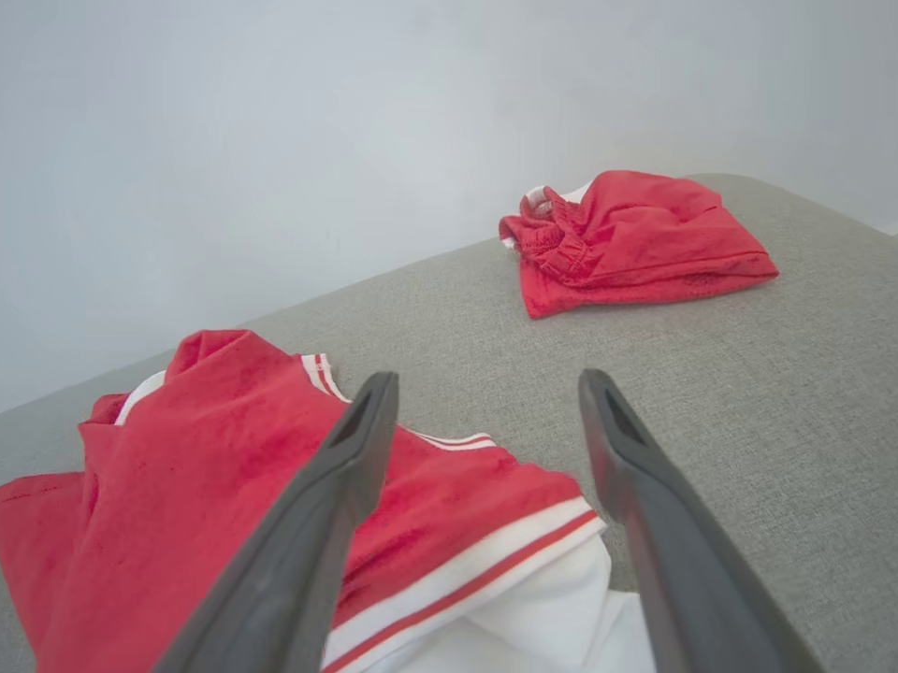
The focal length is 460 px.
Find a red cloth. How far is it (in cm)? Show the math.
Location: (636, 246)
Edges: (519, 251), (740, 224)
Span in the image = √((740 − 519)² + (251 − 224)²) = 223 px
True span ≈ 14.0 cm
Depth = focal length × true span ÷ span in the image = 460 × 14.0 ÷ 223 = 28.9 cm
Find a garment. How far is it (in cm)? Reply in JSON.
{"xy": [116, 536], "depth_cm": 16.6}
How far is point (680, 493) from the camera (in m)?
0.07
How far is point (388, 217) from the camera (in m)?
0.58
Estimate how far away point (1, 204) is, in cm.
49.6
